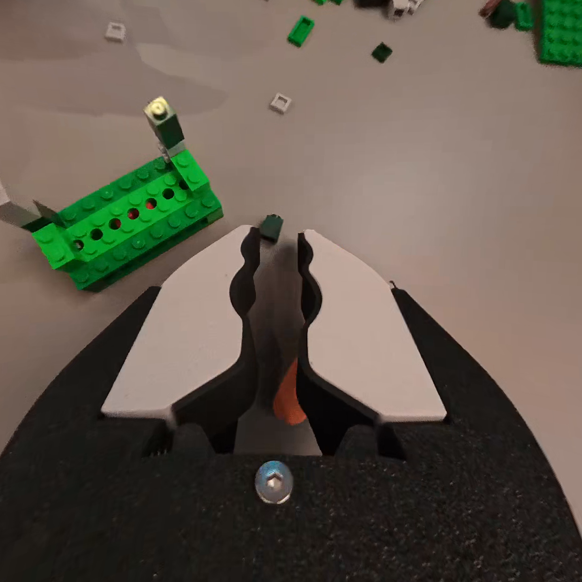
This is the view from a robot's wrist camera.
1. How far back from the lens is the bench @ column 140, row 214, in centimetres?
12.6 cm
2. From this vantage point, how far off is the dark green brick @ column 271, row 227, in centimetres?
14.3 cm
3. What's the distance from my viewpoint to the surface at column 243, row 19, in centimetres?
15.6 cm
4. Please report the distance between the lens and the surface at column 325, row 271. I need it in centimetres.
10.1 cm
